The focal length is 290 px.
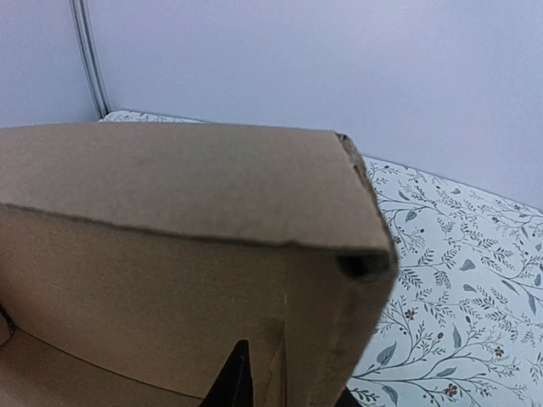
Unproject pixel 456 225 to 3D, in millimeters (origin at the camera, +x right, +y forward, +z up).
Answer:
(292, 397, -38)

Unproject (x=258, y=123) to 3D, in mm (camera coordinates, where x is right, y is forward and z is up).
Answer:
(-29, 564, 157)

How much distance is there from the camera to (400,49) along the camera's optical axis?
1.224 feet

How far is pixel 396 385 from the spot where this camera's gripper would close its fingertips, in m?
0.237

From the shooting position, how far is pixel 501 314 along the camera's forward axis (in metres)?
0.283

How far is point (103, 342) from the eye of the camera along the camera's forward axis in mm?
155

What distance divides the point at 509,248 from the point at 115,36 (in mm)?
891

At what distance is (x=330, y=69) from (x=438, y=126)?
0.208 metres

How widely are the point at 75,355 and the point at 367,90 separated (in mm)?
520

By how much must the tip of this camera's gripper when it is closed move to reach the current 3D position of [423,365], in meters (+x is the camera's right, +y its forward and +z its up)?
(0.164, 0.158, -0.126)

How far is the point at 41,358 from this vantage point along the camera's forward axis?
16.9 cm

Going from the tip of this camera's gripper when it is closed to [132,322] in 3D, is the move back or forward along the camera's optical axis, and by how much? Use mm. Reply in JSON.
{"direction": "forward", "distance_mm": 44}

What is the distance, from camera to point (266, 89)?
1.660 ft

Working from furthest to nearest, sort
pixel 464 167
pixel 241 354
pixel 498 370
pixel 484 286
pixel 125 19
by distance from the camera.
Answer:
pixel 125 19 → pixel 464 167 → pixel 484 286 → pixel 498 370 → pixel 241 354

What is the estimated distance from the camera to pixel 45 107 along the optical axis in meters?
0.508

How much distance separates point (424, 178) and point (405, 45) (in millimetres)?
239

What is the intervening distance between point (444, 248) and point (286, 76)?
0.381m

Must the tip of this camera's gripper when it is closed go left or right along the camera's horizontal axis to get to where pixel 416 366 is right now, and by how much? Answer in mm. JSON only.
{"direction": "right", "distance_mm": 154}

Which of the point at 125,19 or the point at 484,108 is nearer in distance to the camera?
the point at 484,108

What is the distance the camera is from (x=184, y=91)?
57.1cm

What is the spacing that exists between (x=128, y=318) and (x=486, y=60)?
0.527m

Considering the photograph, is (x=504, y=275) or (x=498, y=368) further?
(x=504, y=275)

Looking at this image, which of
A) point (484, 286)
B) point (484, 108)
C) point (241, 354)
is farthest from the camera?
point (484, 108)

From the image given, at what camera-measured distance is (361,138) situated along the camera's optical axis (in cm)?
50.5

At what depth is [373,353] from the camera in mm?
268

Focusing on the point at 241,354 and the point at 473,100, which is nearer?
the point at 241,354

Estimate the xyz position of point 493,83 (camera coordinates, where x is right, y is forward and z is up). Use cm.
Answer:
(34.9, 33.8, 18.7)
